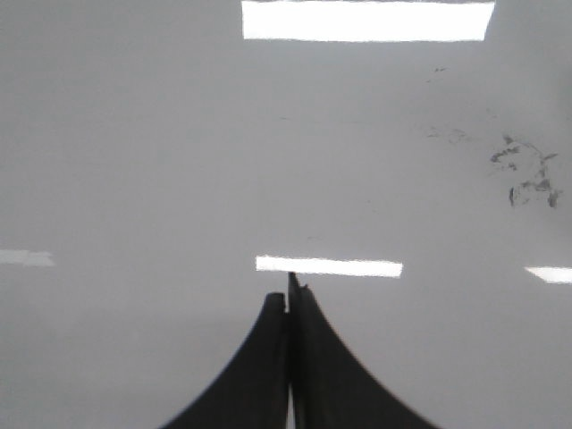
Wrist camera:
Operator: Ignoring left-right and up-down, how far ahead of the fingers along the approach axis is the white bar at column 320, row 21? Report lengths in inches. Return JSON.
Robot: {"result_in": 12.1}
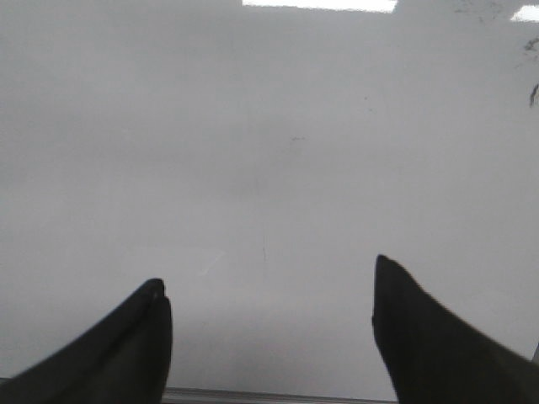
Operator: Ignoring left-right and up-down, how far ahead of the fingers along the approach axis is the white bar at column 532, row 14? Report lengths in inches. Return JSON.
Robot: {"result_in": 7.3}
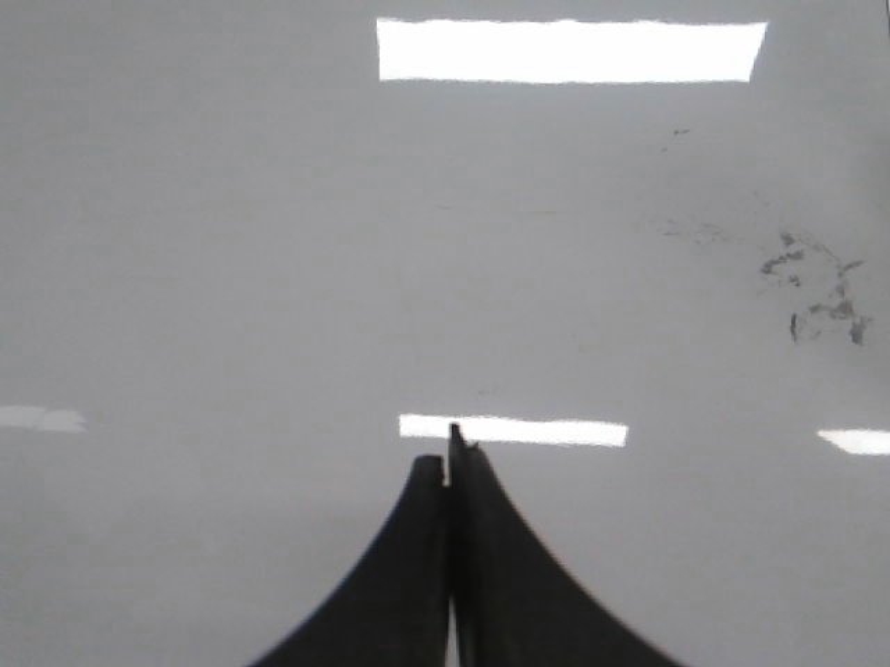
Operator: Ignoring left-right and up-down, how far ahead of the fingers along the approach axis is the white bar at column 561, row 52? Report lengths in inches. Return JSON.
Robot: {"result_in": 12.3}
